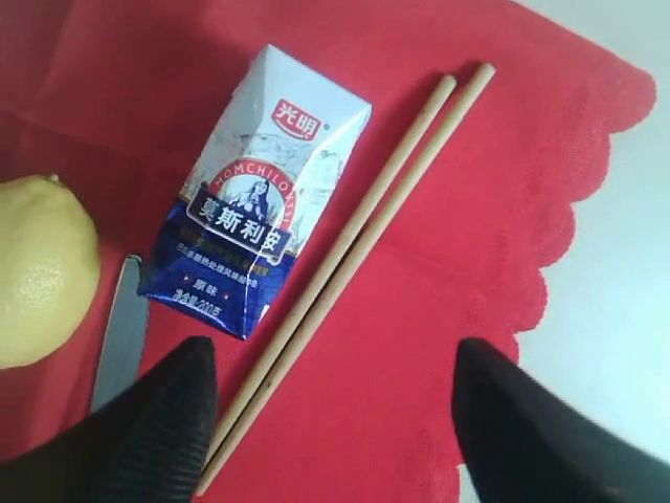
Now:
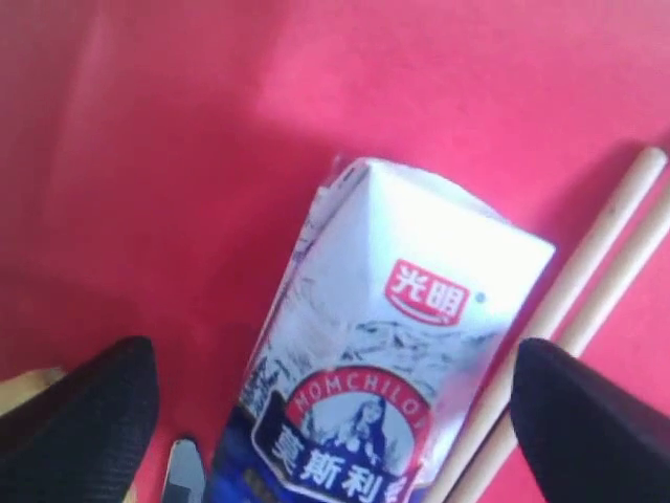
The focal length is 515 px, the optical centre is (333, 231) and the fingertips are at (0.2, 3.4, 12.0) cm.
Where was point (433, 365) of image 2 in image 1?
[298, 162]
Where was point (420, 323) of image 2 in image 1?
[291, 137]
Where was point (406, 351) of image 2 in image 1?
[283, 153]
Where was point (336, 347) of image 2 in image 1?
[241, 149]
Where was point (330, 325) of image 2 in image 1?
[239, 137]
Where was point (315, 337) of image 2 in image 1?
[230, 146]
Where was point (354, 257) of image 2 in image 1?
[255, 95]
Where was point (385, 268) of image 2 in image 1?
[273, 103]
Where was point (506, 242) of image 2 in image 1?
[342, 97]
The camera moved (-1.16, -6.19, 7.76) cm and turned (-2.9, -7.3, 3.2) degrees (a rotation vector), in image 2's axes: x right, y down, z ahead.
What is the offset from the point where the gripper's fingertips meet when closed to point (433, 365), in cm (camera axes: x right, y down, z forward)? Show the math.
Same point in image 1: (298, 162)
Lens distortion: small
Without the rotation = (298, 162) rotated by (2.9, 7.3, -3.2) degrees = (359, 136)
Parallax in y = 136 − 365 = -229 px
Pixels from centre = 136 − 231 = -95 px
Depth = (focal length × move down − pixels from centre × move ahead) ÷ parallax = (515 × (-6.19) − (-95) × 7.76) ÷ (-229) = (-3187.85 − (-737.2)) ÷ (-229) = -2450.65 ÷ (-229) = 10.7 cm
Right of the camera = (x − centre x) × depth ÷ focal length = (433 − 333) × 10.7 ÷ 515 = 2.1 cm
Down from the camera = (y − centre y) × depth ÷ focal length = (365 − 231) × 10.7 ÷ 515 = 2.8 cm
Offset = (right, down, depth) − fingertips = (2.1, 2.8, 10.7) − (0.2, 3.4, 12.0) = (1.9, -0.6, -1.3) cm
Would the fingertips close on that exact spot? maybe
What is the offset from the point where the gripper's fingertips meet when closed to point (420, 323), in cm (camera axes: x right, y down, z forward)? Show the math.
Same point in image 1: (291, 137)
Lens distortion: small
Without the rotation = (291, 137) rotated by (2.9, 7.3, -3.2) degrees = (351, 111)
Parallax in y = 111 − 323 = -212 px
Pixels from centre = 111 − 231 = -120 px
Depth = (focal length × move down − pixels from centre × move ahead) ÷ parallax = (515 × (-6.19) − (-120) × 7.76) ÷ (-212) = (-3187.85 − (-931.2)) ÷ (-212) = -2256.65 ÷ (-212) = 10.6 cm
Right of the camera = (x − centre x) × depth ÷ focal length = (420 − 333) × 10.6 ÷ 515 = 1.8 cm
Down from the camera = (y − centre y) × depth ÷ focal length = (323 − 231) × 10.6 ÷ 515 = 1.9 cm
Offset = (right, down, depth) − fingertips = (1.8, 1.9, 10.6) − (0.2, 3.4, 12.0) = (1.6, -1.5, -1.4) cm
Would the fingertips close on that exact spot? no
